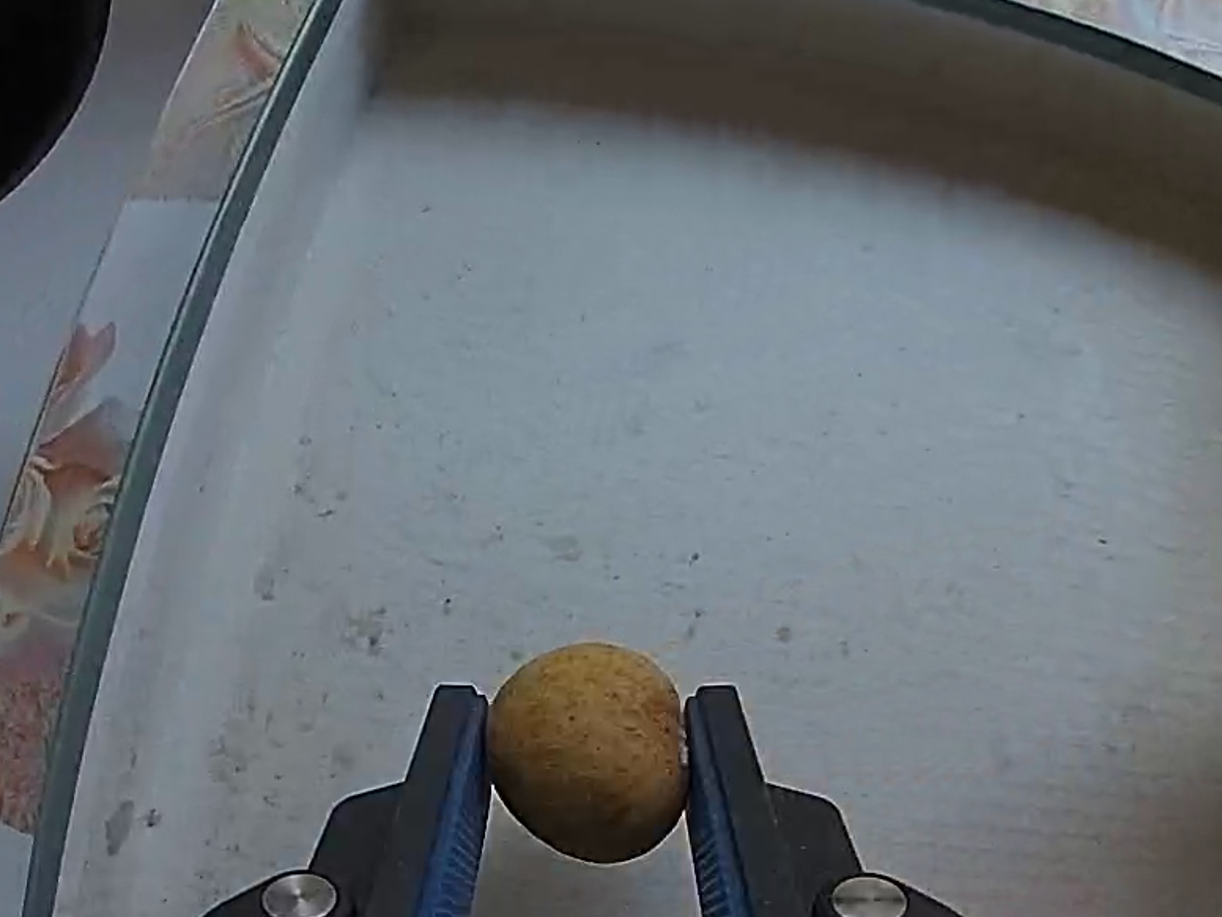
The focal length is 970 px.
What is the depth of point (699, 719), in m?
0.111
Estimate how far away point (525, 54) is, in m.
0.189
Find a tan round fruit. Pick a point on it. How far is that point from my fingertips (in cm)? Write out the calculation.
Where the fingertips would meet: pixel (586, 718), depth ≈ 13.1 cm
Tan round fruit: pixel (581, 722), depth ≈ 10.7 cm
Forward = object depth - fingertip depth = 10.7 - 13.1 = -2.4 cm
Right of the fingertips ≈ 0.0 cm
Down from the fingertips ≈ -0.6 cm
Straight-line distance = √(forward² + right² + down²) = √((-2.4)² + 0.0² + (-0.6)²) = 2.5 cm
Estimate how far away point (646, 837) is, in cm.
10.8
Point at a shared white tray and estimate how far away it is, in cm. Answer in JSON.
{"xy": [888, 352], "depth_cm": 17.0}
